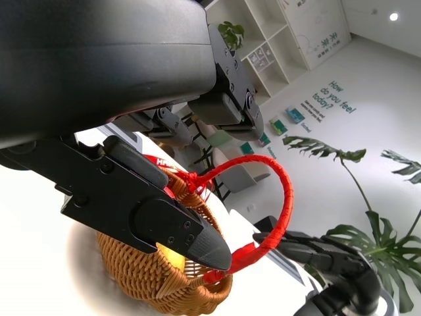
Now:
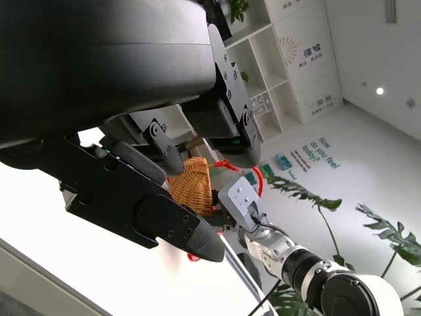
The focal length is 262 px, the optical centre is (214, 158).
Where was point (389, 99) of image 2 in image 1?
[406, 25]
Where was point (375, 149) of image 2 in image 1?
[393, 84]
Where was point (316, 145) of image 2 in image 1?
[327, 91]
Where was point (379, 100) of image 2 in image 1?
[394, 27]
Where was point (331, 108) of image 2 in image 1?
[338, 46]
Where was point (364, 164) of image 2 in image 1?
[383, 103]
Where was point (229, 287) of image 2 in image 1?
[271, 287]
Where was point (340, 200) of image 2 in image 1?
[364, 150]
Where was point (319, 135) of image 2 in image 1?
[329, 80]
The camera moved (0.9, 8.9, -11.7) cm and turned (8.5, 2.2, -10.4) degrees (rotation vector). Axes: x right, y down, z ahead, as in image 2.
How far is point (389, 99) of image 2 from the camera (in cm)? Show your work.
Match in image 1: (406, 25)
Lens distortion: small
Without the rotation = (406, 25) rotated by (-8.5, -2.2, 10.4) degrees = (398, 106)
Shift in x = 398 − 389 = 9 px, too small to triangulate
Depth ≈ 317.4 cm
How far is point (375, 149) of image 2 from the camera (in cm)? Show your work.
Match in image 1: (393, 84)
Lens distortion: small
Without the rotation = (393, 84) rotated by (-8.5, -2.2, 10.4) degrees = (382, 156)
Shift in x = 382 − 375 = 7 px, too small to triangulate
Depth ≈ 329.7 cm
